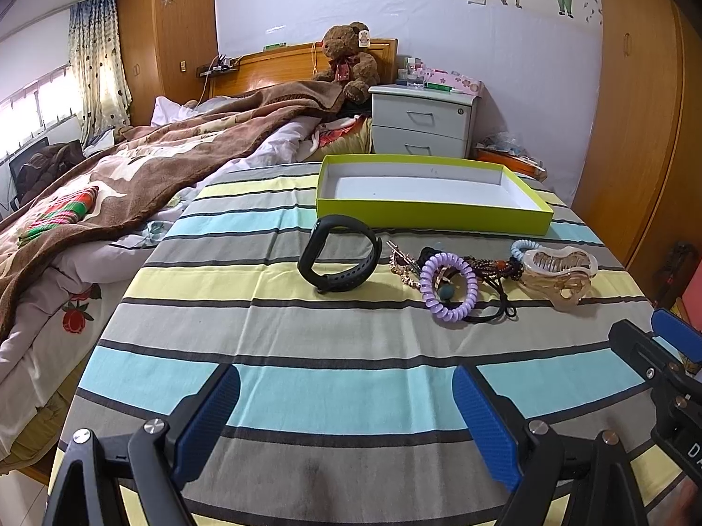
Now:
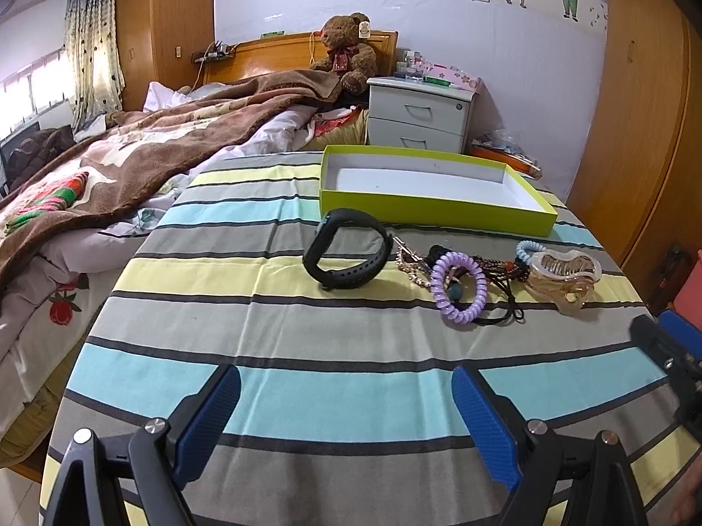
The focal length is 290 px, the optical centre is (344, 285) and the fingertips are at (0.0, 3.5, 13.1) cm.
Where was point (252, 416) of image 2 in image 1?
[248, 409]
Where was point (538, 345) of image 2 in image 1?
[531, 341]
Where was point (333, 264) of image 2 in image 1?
[327, 269]
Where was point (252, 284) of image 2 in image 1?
[252, 289]
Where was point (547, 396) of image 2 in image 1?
[539, 392]
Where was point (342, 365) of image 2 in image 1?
[333, 362]
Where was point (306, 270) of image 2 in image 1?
[302, 275]
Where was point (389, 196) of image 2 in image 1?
[386, 202]
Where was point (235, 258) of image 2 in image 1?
[237, 265]
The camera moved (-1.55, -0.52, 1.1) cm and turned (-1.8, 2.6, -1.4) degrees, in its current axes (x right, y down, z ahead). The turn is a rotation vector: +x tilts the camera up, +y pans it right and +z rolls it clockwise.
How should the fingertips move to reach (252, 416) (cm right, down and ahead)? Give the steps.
Same point in image 1: (248, 409)
Lens distortion: too large to triangulate
Depth ≈ 14.6 cm
Right of the camera ≈ -5.2 cm
Down from the camera ≈ 7.4 cm
From the fingertips = (right, down, depth) - fingertips = (-5.2, 7.4, 14.6) - (0.0, 3.5, 13.1) = (-5.2, 3.9, 1.5) cm
Between the fingers? no
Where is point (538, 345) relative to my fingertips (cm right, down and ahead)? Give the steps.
Same point in image 1: (531, 341)
Lens distortion: too large to triangulate
Depth ≈ 18.4 cm
Right of the camera ≈ 15.0 cm
Down from the camera ≈ 4.6 cm
From the fingertips = (right, down, depth) - fingertips = (15.0, 4.6, 18.4) - (0.0, 3.5, 13.1) = (15.0, 1.1, 5.3) cm
Between the fingers? no
